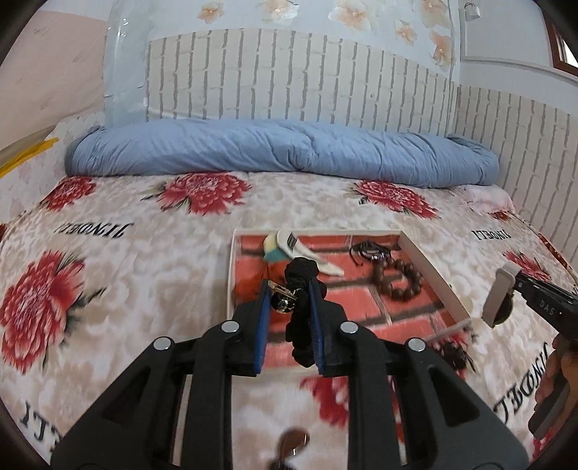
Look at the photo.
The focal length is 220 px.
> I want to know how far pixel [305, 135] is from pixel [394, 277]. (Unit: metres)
~0.595 meters
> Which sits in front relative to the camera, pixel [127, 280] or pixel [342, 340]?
pixel [342, 340]
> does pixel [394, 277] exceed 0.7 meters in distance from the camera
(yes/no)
no
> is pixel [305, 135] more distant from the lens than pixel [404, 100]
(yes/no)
no
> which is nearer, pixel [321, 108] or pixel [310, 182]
pixel [310, 182]
